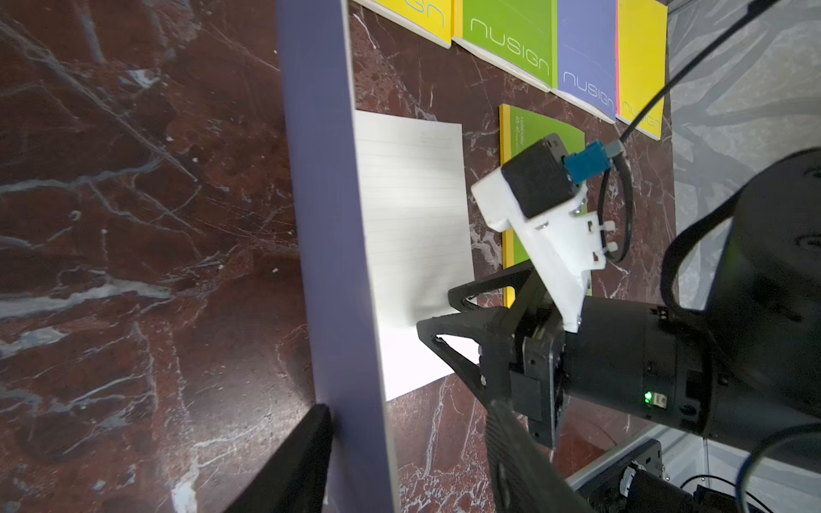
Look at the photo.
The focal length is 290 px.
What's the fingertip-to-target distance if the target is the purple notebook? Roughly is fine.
The fingertips are 448 mm from the purple notebook.
